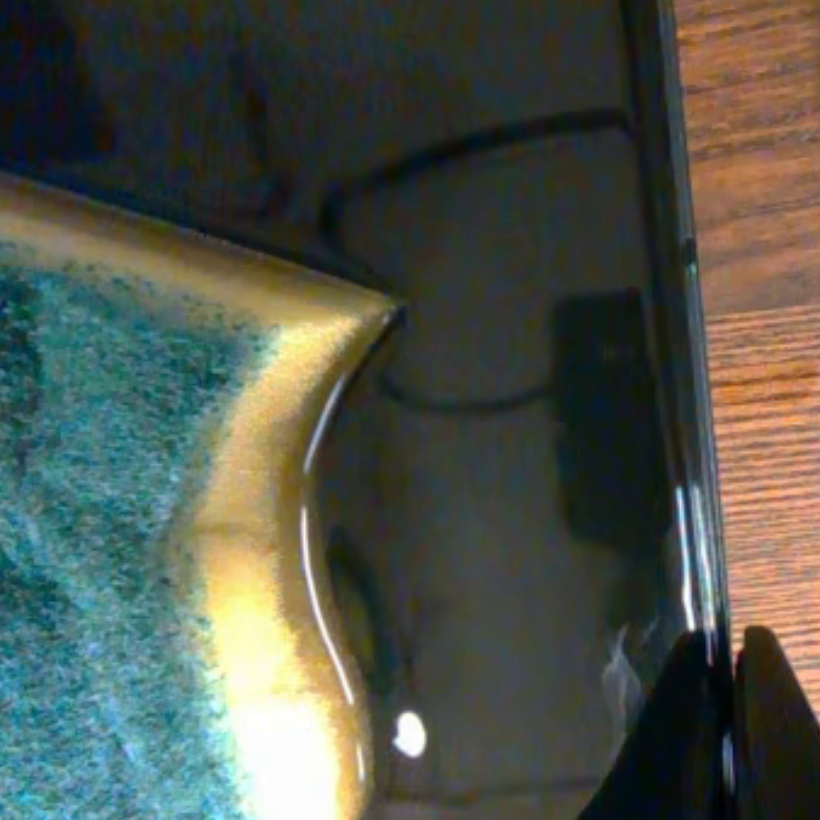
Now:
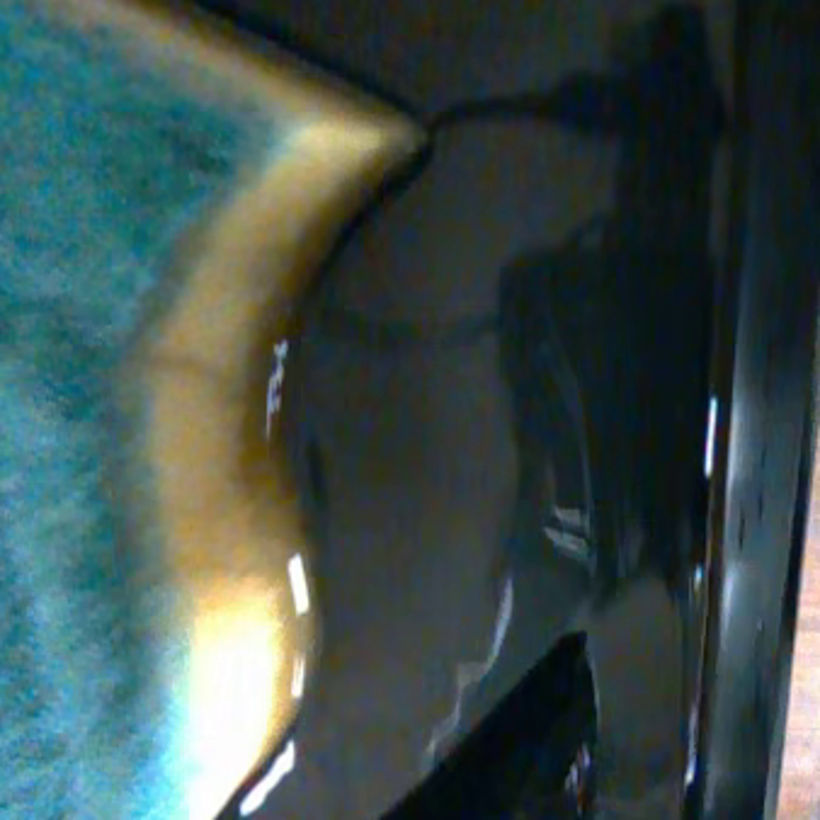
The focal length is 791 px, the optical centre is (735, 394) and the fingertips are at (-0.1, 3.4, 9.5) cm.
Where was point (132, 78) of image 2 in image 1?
[147, 321]
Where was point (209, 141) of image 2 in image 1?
[211, 360]
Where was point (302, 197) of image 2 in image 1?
[297, 379]
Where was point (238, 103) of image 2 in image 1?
[232, 323]
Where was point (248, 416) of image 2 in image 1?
[283, 558]
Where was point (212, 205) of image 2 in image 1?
[221, 406]
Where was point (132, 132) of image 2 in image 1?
[150, 365]
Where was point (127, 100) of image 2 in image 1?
[145, 340]
